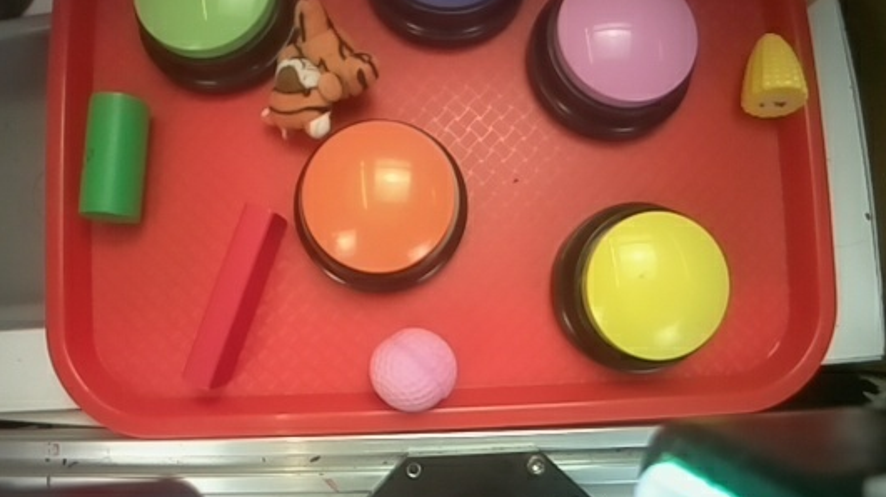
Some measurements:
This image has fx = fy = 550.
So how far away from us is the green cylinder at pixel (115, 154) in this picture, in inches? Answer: approx. 10.6 inches
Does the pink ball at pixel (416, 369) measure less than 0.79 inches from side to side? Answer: no
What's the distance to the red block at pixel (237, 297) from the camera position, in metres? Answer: approx. 0.266 metres
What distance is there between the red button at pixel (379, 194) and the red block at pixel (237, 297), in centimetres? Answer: approx. 8.5 centimetres
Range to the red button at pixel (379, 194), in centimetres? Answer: approx. 25.5 centimetres
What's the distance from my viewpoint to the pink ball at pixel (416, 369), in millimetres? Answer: approx. 262 millimetres
